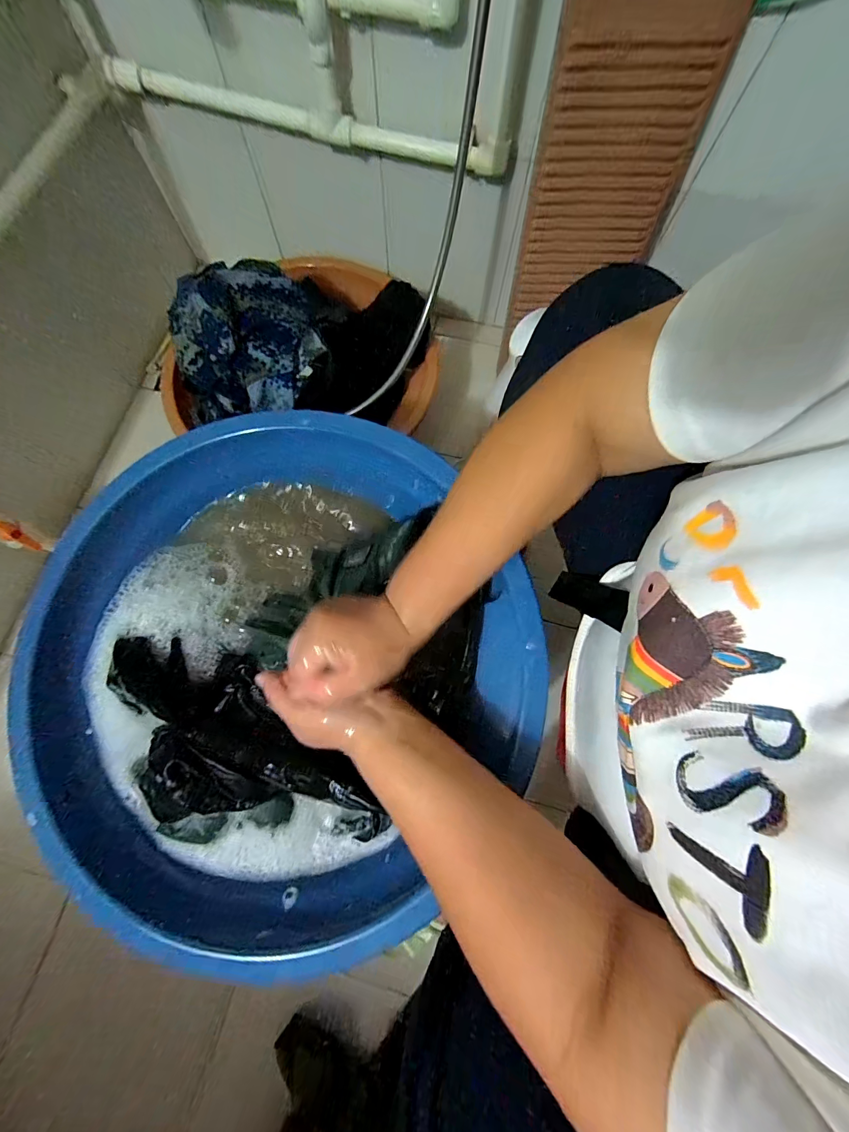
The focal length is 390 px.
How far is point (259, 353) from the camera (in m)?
0.558
